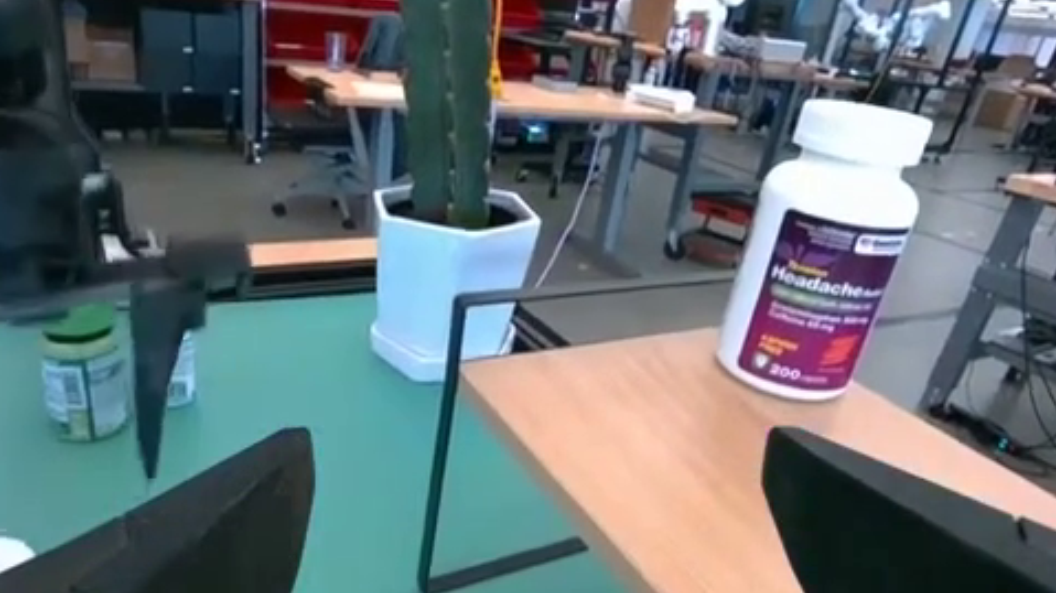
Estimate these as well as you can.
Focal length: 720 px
Imagine wiping the image blank with a sideways stroke beginning at the left border. Does the white cap near (x=865, y=133) vanish ahead of the centre point?
Answer: No.
Is the white cap near (x=865, y=133) more likely than the white bottle near (x=834, y=217) to fit entirely within the robot hand?
Answer: Yes.
